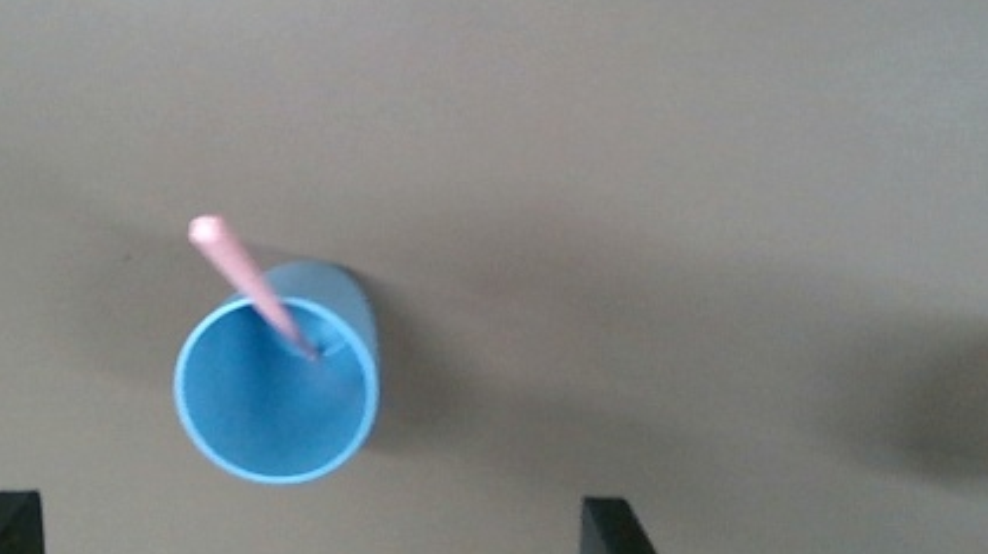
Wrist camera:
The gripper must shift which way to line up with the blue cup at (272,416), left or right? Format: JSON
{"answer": "left"}
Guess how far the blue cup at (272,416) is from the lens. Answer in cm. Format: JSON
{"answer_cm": 41.1}
